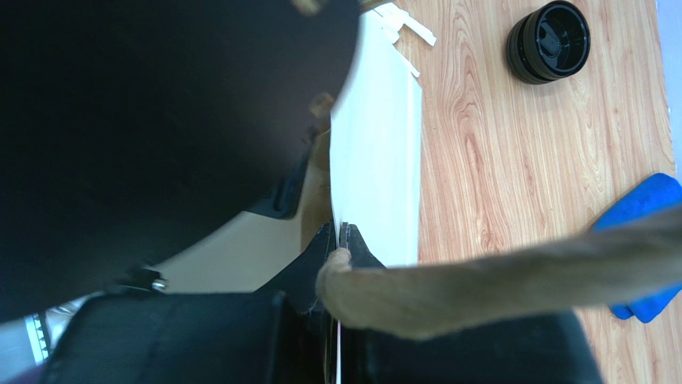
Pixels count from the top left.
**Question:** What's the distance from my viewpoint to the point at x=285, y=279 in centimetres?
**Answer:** 8.6cm.

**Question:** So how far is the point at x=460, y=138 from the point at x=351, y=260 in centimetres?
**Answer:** 39.1cm.

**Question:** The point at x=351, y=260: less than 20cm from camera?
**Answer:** Yes.

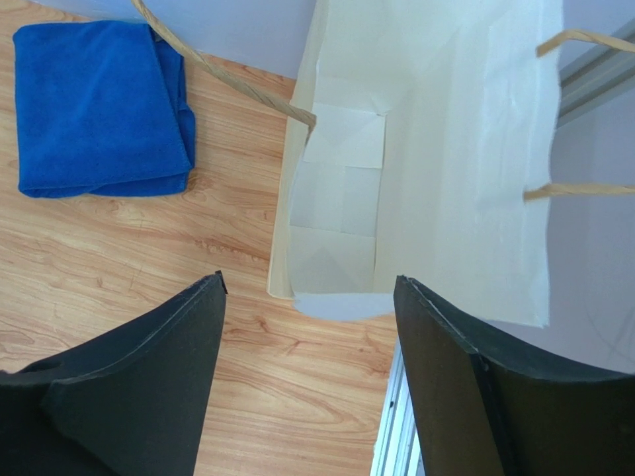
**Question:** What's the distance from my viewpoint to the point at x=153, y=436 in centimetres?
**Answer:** 8.4cm.

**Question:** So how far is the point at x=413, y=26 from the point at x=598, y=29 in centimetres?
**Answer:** 13.2cm.

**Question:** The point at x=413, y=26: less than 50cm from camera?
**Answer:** Yes.

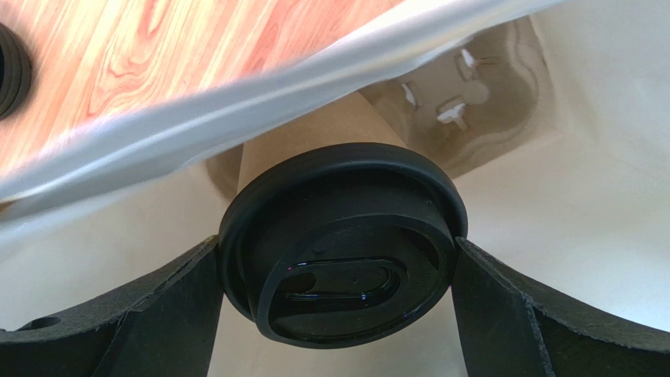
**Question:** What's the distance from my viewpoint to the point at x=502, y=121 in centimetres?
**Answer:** 30.7cm.

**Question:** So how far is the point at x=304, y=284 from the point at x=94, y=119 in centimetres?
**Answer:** 30.4cm.

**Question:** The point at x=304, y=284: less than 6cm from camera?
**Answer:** No.

